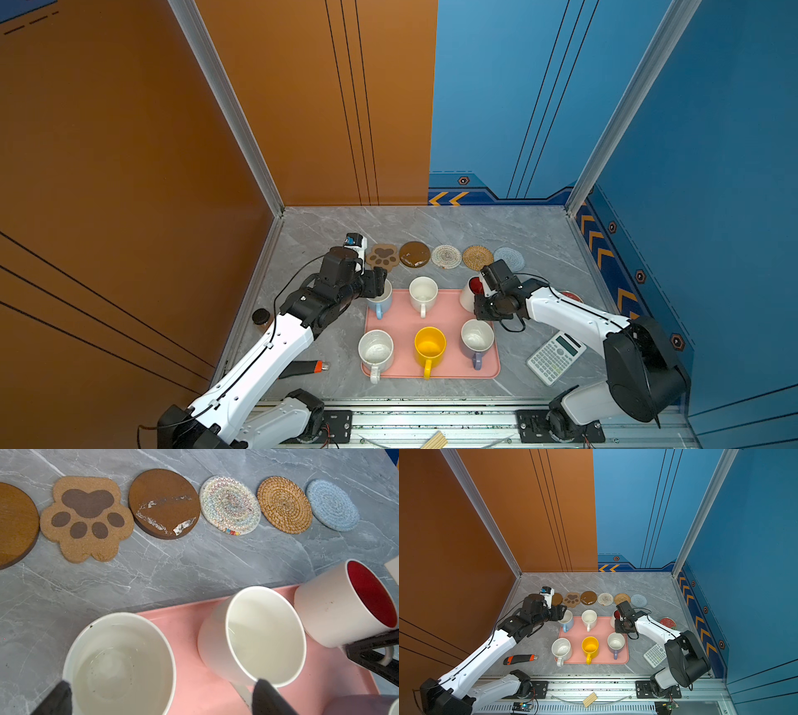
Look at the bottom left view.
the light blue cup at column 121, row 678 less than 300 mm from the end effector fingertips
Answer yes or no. Yes
